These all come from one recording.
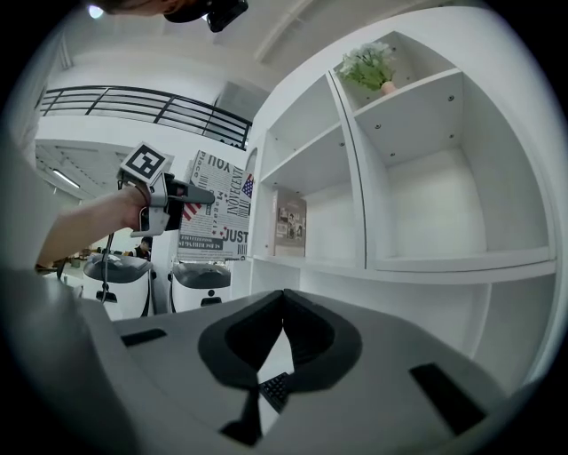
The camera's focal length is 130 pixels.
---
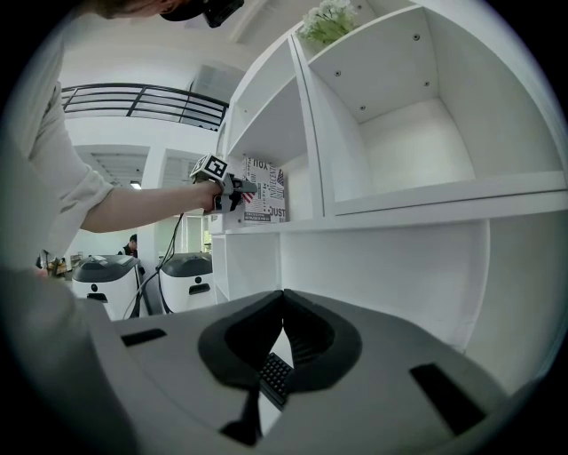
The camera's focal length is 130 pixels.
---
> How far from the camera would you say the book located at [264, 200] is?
47.0 cm
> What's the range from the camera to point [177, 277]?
76.5 cm
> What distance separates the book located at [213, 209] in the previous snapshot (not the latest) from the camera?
28.9 cm
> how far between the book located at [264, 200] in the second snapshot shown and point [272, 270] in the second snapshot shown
30.9 cm
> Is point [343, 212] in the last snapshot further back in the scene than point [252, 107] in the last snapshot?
no
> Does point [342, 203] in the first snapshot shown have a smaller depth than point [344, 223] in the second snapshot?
no
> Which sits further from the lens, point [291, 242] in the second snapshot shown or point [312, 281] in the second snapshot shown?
point [291, 242] in the second snapshot shown
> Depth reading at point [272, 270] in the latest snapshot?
57.5 cm
